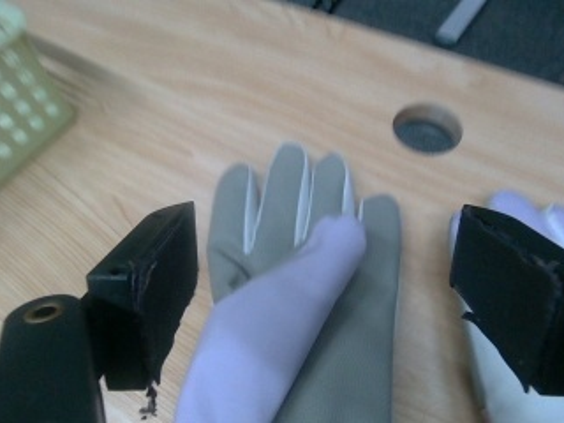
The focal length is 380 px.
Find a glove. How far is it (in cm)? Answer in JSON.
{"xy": [286, 367], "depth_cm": 17.0}
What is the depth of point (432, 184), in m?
0.26
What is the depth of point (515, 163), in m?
0.26
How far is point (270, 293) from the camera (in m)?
0.18
